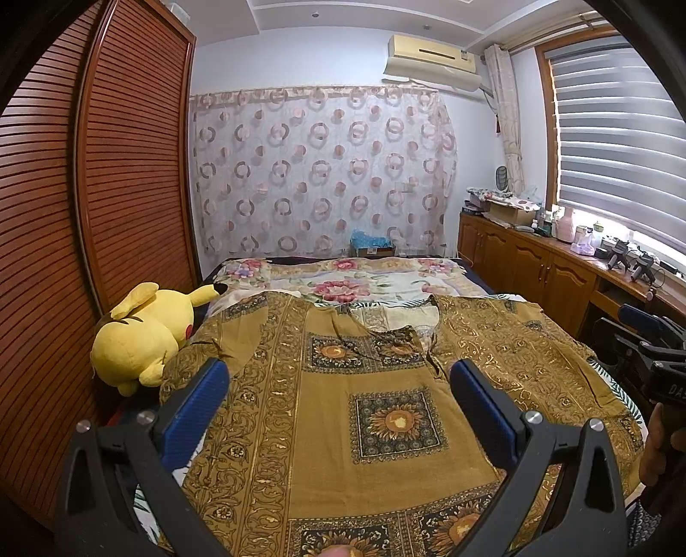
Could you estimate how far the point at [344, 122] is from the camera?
1844mm
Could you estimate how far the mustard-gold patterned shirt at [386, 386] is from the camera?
317mm
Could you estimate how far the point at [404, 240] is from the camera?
2251mm
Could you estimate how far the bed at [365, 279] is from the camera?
1355mm
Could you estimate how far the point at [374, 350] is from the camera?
386mm
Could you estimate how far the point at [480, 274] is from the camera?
2009mm
